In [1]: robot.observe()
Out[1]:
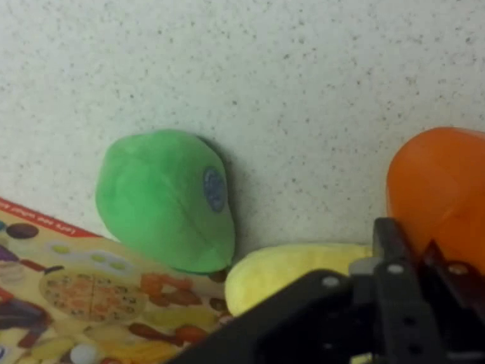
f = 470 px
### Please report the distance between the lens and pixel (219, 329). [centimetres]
The camera is separated from pixel (219, 329) by 10.4 cm.

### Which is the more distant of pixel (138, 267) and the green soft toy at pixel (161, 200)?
Between pixel (138, 267) and the green soft toy at pixel (161, 200), the one lying at greater depth is pixel (138, 267).

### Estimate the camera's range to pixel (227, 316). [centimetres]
Pixel (227, 316) appears at a camera distance of 27.7 cm.

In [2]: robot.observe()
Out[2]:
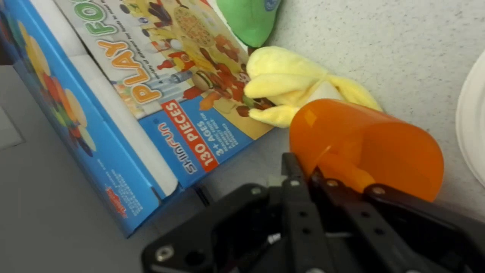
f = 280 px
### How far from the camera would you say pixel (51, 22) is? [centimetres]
Pixel (51, 22) sits 21.7 cm from the camera.

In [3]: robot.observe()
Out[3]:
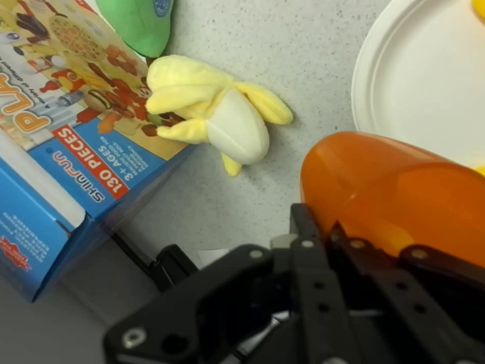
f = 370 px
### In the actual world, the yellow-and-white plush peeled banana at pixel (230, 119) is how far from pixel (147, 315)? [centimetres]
A string stretched from the yellow-and-white plush peeled banana at pixel (230, 119) to pixel (147, 315) would measure 22.7 cm.

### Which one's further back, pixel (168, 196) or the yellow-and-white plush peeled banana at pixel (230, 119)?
Between the yellow-and-white plush peeled banana at pixel (230, 119) and pixel (168, 196), the one that lies farther from the camera is pixel (168, 196).

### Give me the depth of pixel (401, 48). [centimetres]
In this image, the depth of pixel (401, 48) is roughly 26.2 cm.

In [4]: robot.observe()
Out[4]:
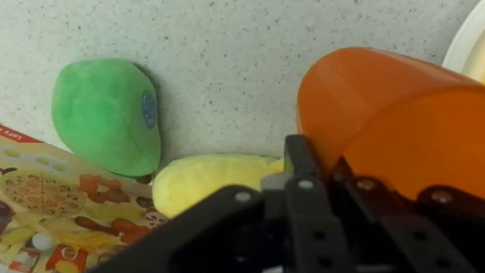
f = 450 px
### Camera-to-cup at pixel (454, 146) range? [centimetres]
From the viewpoint of this photo, the cup at pixel (454, 146) is 17.7 cm away.

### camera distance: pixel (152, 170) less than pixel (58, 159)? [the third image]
no

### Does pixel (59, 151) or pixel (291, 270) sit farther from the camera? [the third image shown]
From the camera's viewpoint, the farther of pixel (59, 151) and pixel (291, 270) is pixel (59, 151).

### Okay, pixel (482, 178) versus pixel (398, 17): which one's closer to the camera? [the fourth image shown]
Of pixel (482, 178) and pixel (398, 17), the one in front from the camera's view is pixel (482, 178).

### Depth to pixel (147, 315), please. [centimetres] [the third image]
As far as I can tell, pixel (147, 315) is 9.3 cm from the camera.

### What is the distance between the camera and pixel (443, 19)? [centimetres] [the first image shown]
The camera sees pixel (443, 19) at a depth of 19.8 cm.

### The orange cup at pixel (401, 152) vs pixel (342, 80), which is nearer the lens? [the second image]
Of the orange cup at pixel (401, 152) and pixel (342, 80), the one in front from the camera's view is the orange cup at pixel (401, 152).

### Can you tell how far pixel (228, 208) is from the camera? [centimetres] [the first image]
Measured from the camera, pixel (228, 208) is 25.3 cm away.

